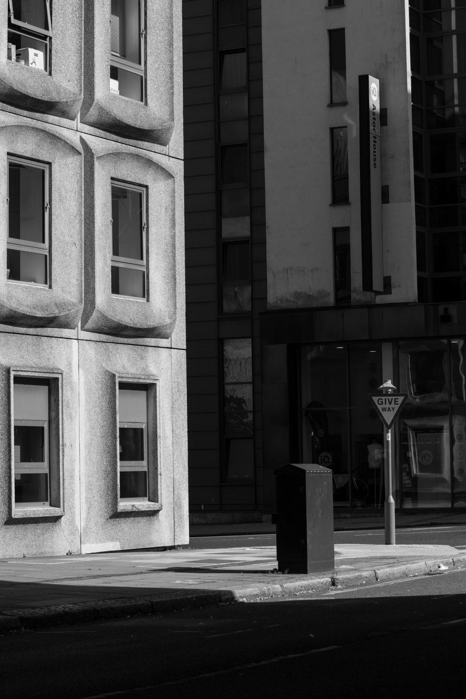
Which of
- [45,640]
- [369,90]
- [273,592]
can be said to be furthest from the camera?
[369,90]

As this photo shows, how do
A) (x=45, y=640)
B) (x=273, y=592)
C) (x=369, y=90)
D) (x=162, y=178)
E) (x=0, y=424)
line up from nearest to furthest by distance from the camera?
(x=45, y=640)
(x=273, y=592)
(x=0, y=424)
(x=162, y=178)
(x=369, y=90)

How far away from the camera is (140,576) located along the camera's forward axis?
14.9m

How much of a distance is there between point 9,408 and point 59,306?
198 centimetres

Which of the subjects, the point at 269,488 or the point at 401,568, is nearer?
the point at 401,568

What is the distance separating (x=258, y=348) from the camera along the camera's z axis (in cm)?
3584

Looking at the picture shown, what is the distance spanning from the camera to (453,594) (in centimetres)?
1321

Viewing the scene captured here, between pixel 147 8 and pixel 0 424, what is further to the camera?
pixel 147 8

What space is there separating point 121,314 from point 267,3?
62.0ft

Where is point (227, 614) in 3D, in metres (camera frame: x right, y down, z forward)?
(-0.05, 2.64, 11.98)

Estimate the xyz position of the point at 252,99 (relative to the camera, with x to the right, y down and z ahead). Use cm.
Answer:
(59, -759, 3626)

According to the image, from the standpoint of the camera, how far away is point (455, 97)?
3518 centimetres

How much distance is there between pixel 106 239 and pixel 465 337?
53.1 feet

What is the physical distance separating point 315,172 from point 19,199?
17555 millimetres

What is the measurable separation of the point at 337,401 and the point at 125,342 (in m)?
15.4

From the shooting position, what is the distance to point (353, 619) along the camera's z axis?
11213 mm

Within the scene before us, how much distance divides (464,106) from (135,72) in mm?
16483

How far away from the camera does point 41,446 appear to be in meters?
18.8

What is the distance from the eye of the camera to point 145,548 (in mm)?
20232

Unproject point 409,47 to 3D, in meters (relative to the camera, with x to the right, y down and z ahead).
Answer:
(5.10, -8.73, 34.45)

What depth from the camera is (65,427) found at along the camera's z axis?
1896 cm

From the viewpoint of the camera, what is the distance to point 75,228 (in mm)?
19582
